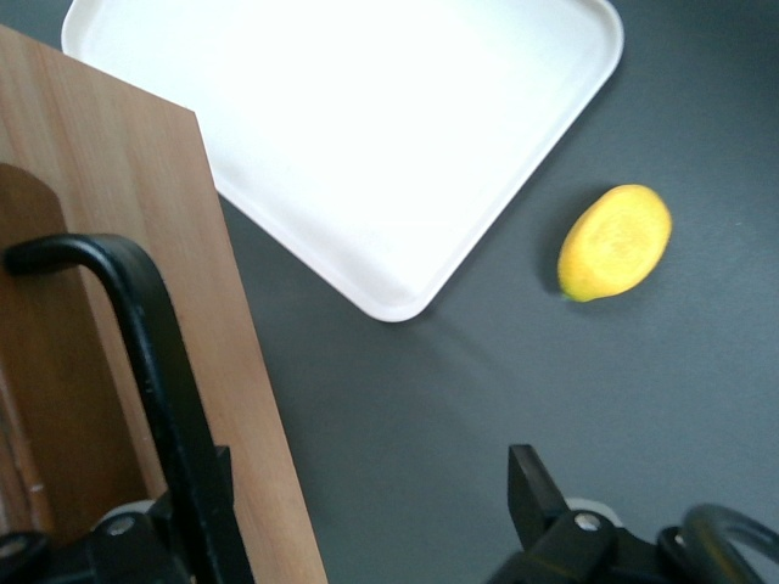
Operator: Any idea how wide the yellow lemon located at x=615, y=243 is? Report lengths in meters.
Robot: 0.058
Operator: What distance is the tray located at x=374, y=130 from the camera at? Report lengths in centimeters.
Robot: 35.8
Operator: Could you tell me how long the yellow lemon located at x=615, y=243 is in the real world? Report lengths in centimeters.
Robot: 8.6
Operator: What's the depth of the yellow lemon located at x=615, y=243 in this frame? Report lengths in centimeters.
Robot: 30.4
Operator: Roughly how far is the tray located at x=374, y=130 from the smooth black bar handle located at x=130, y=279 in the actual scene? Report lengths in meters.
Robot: 0.282
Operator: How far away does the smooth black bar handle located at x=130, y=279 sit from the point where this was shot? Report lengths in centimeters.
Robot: 10.6
